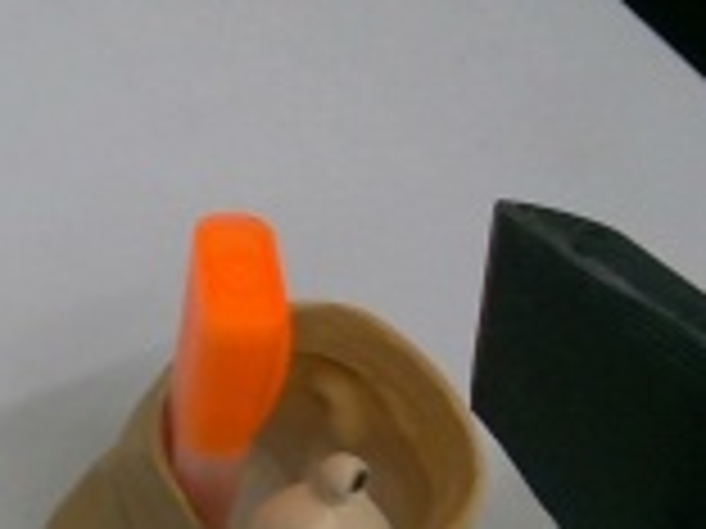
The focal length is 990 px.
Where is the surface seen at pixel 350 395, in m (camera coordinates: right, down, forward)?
(-0.001, 0.032, 0.242)

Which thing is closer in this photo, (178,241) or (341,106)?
(178,241)

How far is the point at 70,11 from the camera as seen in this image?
0.368 metres

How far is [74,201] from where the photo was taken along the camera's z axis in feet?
1.032

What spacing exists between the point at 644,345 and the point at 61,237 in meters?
0.244

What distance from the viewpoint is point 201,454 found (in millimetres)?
177

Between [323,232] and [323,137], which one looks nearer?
[323,232]

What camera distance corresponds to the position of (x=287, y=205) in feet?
1.159

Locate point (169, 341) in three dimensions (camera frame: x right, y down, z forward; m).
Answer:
(-0.056, 0.024, 0.298)

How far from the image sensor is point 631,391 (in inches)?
3.59

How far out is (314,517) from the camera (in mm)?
166

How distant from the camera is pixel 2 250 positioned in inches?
11.45

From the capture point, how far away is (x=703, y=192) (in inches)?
18.26

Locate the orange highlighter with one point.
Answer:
[233, 336]

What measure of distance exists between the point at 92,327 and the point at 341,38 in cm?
19.4

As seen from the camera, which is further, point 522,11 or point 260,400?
point 522,11

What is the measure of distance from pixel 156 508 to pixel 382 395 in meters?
0.070

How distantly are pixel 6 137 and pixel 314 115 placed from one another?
0.124 m
